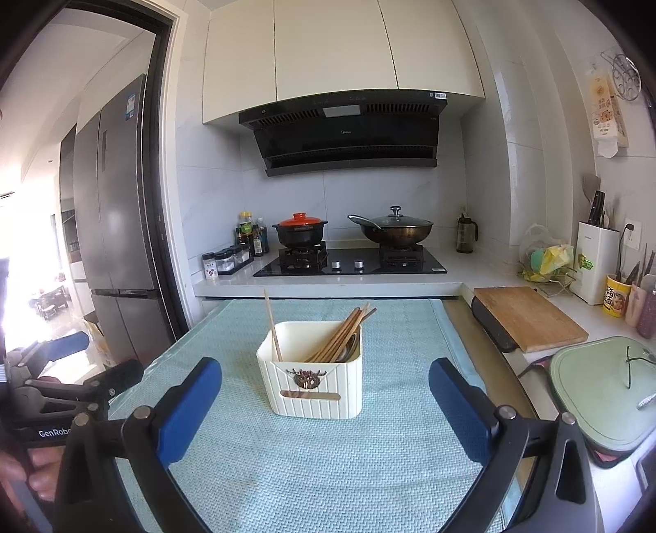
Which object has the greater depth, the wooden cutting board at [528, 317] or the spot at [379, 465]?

the wooden cutting board at [528, 317]

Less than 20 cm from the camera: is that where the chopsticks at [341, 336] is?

no

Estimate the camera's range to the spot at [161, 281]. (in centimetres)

90.3 cm

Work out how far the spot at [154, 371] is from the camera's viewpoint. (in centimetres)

50.6 cm

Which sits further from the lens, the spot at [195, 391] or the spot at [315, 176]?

the spot at [315, 176]

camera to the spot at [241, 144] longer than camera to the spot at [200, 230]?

yes

